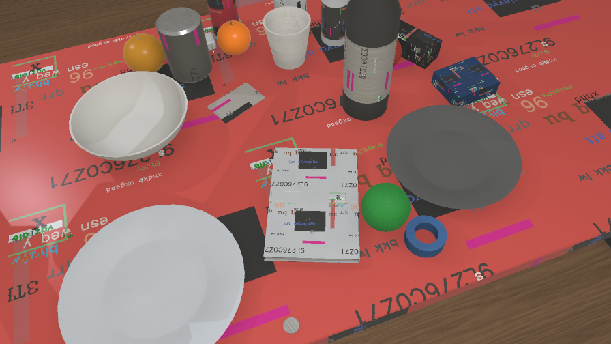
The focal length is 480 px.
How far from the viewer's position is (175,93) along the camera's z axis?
0.79 meters

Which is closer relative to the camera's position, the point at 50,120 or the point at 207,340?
the point at 207,340

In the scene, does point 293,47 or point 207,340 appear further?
point 293,47

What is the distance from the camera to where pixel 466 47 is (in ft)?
2.92

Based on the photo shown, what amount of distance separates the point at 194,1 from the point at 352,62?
1.85 meters

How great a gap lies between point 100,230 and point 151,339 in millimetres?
175

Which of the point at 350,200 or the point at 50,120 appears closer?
the point at 350,200

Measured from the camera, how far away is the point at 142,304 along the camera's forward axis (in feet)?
2.01

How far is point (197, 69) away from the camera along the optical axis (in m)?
0.83

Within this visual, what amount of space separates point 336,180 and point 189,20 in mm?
359

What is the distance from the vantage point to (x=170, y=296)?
24.31 inches

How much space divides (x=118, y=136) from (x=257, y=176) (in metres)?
0.25

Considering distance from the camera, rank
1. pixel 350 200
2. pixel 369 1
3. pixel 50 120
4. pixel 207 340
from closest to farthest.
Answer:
pixel 207 340 → pixel 369 1 → pixel 350 200 → pixel 50 120

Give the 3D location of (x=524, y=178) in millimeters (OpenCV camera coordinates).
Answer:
(325, 10, 713)

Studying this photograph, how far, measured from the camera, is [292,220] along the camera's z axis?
2.194 ft

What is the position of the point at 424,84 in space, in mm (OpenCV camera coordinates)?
(207, -153, 836)

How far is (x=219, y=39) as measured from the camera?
0.86 m

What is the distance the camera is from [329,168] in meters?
0.72

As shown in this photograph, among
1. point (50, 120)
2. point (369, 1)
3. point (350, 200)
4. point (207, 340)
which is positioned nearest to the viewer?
point (207, 340)

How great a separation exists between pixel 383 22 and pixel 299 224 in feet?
0.97

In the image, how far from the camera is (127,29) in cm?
220.9

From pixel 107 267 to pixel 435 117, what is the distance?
53.8cm

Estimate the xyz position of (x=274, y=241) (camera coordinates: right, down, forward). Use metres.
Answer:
(-0.042, 0.094, 0.651)
